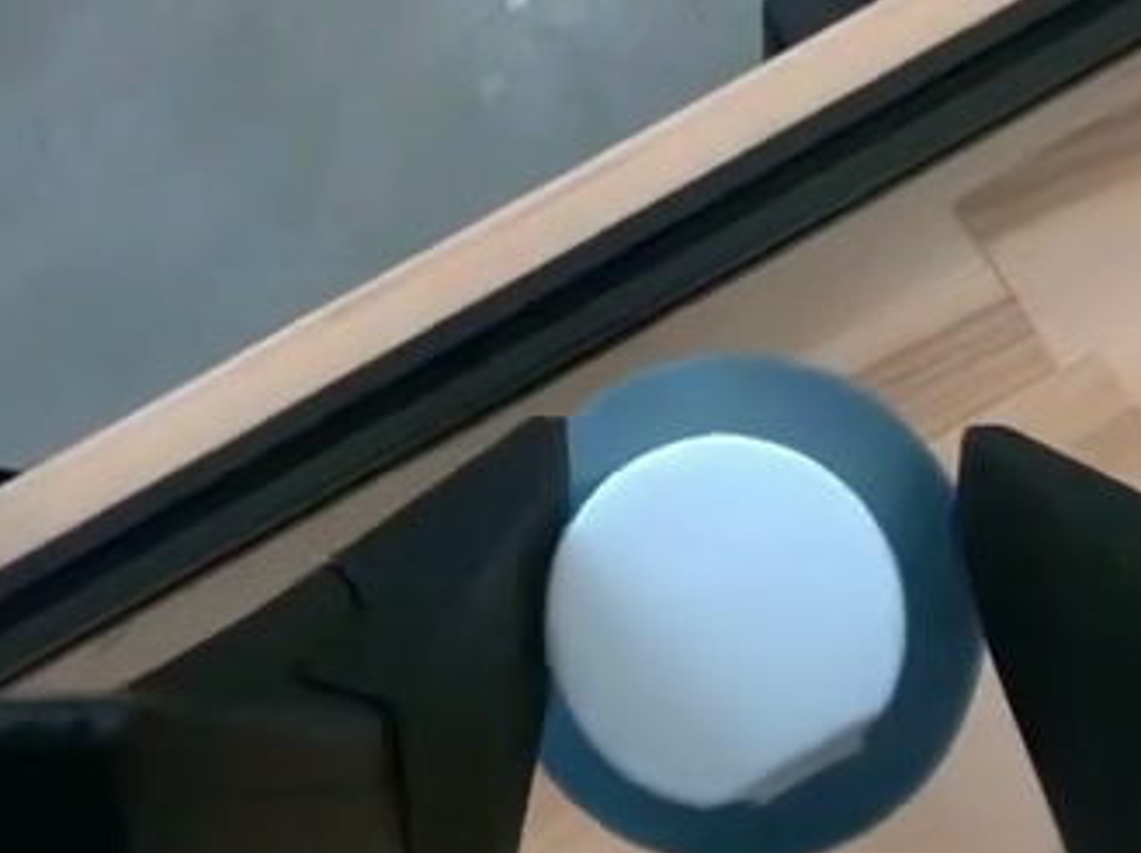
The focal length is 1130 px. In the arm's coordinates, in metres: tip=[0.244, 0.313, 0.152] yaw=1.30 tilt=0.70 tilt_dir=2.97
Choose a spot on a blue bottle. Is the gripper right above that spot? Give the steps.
Blue bottle: at (733, 618)
Going straight down, the gripper lands at: (768, 469)
Offset right in the picture ≈ -0.003 m
Offset up in the picture ≈ -0.015 m
Picture right, in the arm's axes = (cos(yaw), sin(yaw)) = (cos(1.30), sin(1.30)) = (0.267, 0.964)
Picture up, in the arm's axes = (-sin(yaw), cos(yaw)) = (-0.964, 0.267)
Move = offset right · picture right + offset up · picture up = -0.003 · (0.267, 0.964) + (-0.015) · (-0.964, 0.267) = (0.014, -0.007) m
Target = tip + move = (0.244, 0.313) + (0.014, -0.007) = (0.258, 0.306) m
Length of the move = √(0.014² + (-0.007)²) = 0.016 m
Lined up (within 0.02 m)? 0.016 < 0.02, so yes
